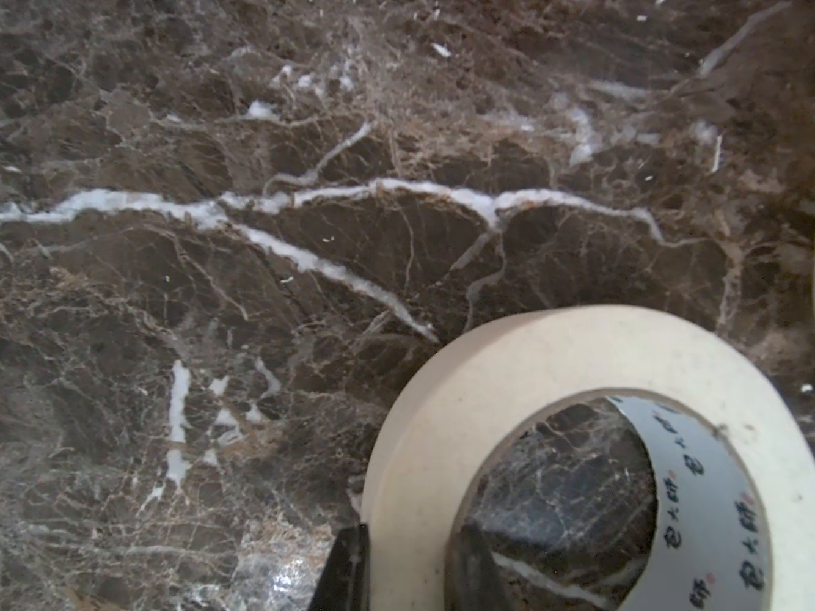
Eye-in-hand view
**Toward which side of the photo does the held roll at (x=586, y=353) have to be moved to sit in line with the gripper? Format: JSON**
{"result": "left"}

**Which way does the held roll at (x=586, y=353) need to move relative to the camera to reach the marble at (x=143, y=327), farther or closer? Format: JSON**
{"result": "farther"}

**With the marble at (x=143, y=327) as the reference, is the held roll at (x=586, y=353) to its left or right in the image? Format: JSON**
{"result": "right"}

